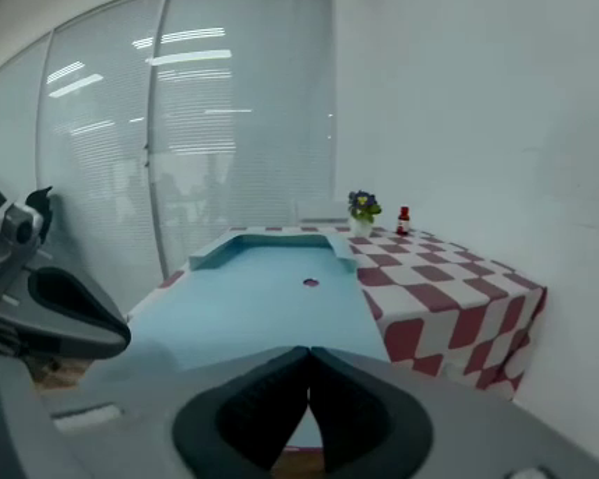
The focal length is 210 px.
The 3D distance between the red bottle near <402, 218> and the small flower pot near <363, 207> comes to 0.214 m.
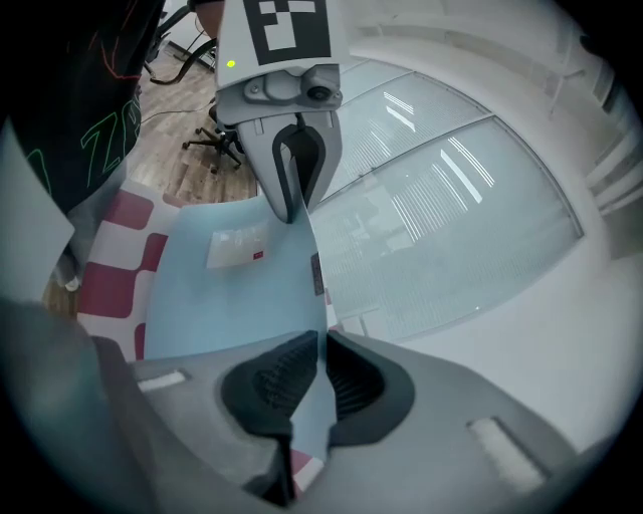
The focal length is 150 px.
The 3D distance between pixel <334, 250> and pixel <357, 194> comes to 0.444 m.
